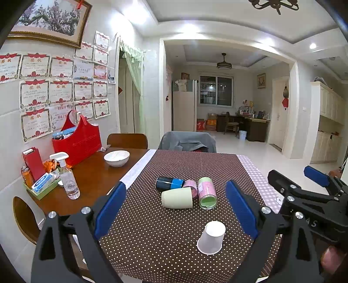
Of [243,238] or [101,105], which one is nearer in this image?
[243,238]

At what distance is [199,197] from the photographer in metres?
0.464

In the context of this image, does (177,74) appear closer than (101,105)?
No

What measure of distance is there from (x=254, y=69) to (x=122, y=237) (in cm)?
548.9

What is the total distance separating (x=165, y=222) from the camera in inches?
15.58

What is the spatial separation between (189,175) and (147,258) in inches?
18.51

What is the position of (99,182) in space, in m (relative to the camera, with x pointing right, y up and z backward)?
(-0.388, -0.186, -0.595)

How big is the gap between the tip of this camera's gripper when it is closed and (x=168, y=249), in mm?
300

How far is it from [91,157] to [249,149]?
10.978ft

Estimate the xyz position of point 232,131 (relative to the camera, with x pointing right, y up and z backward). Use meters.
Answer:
(2.190, 0.550, -4.812)

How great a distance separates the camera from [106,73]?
125.8cm

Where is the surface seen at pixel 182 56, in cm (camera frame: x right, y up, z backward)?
(22.9, 281.8, -356.6)

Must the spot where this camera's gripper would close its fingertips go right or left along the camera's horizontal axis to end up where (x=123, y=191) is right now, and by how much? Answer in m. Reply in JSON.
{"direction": "left", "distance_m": 0.045}

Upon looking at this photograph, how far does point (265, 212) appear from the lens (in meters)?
0.065

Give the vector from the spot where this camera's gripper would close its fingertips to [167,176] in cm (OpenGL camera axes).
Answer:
(-4.2, -12.1, -54.6)

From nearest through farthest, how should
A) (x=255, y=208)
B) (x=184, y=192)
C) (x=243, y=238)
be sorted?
(x=255, y=208) → (x=243, y=238) → (x=184, y=192)

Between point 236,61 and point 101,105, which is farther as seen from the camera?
point 236,61

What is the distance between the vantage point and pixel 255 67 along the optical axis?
348.5 centimetres

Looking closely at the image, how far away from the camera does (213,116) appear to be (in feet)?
16.442

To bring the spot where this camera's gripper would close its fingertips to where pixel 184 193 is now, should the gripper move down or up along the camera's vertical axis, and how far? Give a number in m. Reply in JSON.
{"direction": "down", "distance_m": 0.128}

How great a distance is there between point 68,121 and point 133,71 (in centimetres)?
150.2

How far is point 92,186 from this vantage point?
549 millimetres

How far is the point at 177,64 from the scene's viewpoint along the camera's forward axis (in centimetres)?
433.5

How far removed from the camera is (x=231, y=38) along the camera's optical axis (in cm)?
188.6

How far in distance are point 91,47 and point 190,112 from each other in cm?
339.0

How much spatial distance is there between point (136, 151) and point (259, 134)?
3.984 m

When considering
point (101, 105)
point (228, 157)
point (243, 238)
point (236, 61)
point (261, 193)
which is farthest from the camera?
point (236, 61)
